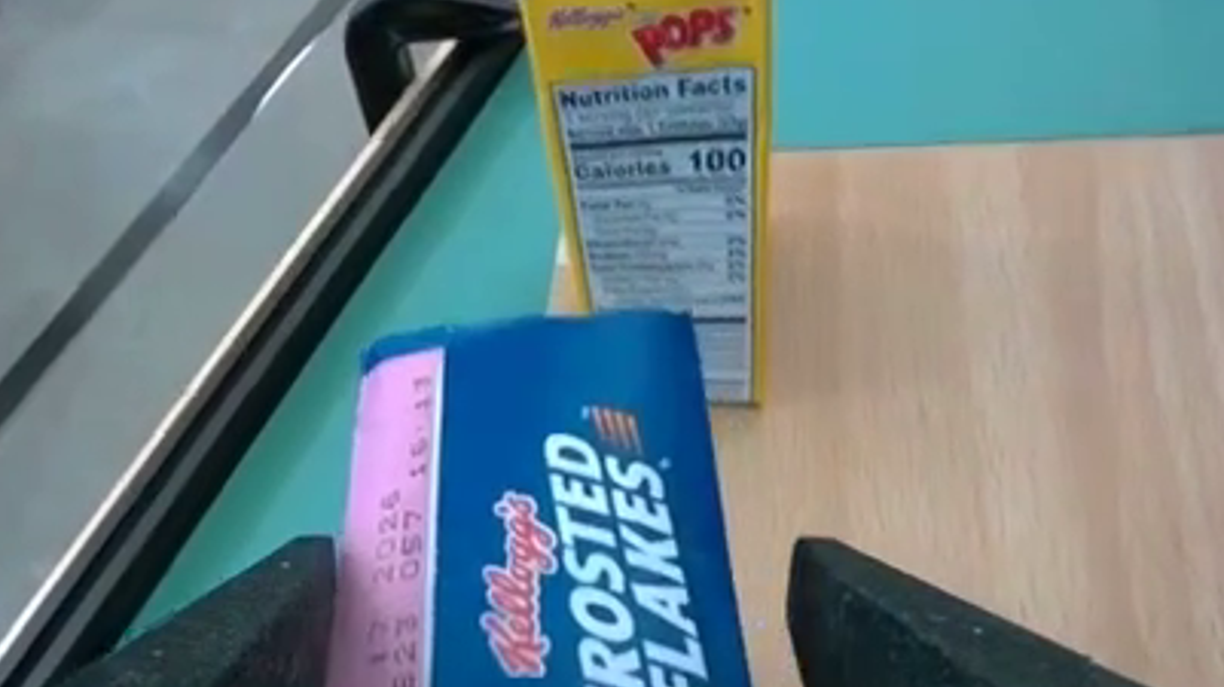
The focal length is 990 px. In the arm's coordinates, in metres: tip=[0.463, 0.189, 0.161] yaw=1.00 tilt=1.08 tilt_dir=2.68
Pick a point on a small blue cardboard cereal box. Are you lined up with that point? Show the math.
Small blue cardboard cereal box: at (541, 657)
Spot straight below the gripper: (568, 579)
Offset right in the image ≈ -0.001 m
Offset up in the image ≈ -0.016 m
Image right, in the arm's axes = (cos(yaw), sin(yaw)) = (cos(1.00), sin(1.00)) = (0.540, 0.841)
Image up, in the arm's axes = (-sin(yaw), cos(yaw)) = (-0.841, 0.540)
Move = offset right × image right + offset up × image up = -0.001 × (0.540, 0.841) + (-0.016) × (-0.841, 0.540) = (0.013, -0.009) m
Target = tip + move = (0.463, 0.189) + (0.013, -0.009) = (0.476, 0.180) m
Length of the move = √(0.013² + (-0.009)²) = 0.016 m
Lined up (within 0.02 m)? 0.016 < 0.02, so yes
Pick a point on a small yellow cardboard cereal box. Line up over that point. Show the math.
Small yellow cardboard cereal box: at (651, 96)
Spot straight below the gripper: (568, 579)
Offset right in the image ≈ 0.021 m
Offset up in the image ≈ 0.104 m
Image right, in the arm's axes = (cos(yaw), sin(yaw)) = (cos(1.00), sin(1.00)) = (0.540, 0.841)
Image up, in the arm's axes = (-sin(yaw), cos(yaw)) = (-0.841, 0.540)
Move = offset right × image right + offset up × image up = 0.021 × (0.540, 0.841) + 0.104 × (-0.841, 0.540) = (-0.076, 0.074) m
Target = tip + move = (0.463, 0.189) + (-0.076, 0.074) = (0.387, 0.263) m
Length of the move = √((-0.076)² + 0.074²) = 0.106 m
Lined up before the move (within 0.02 m)? 0.106 ≥ 0.02, so no
